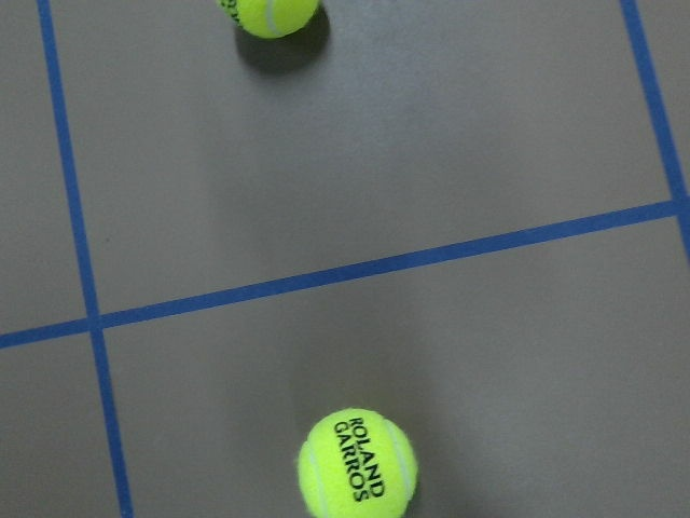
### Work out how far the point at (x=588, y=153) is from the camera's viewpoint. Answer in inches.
12.8 in

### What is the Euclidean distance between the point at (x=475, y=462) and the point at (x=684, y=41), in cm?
30.6 cm

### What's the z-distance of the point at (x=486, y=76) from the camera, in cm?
33.6 cm

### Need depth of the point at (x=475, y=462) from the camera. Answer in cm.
32.7 cm

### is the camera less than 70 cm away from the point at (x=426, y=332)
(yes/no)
yes

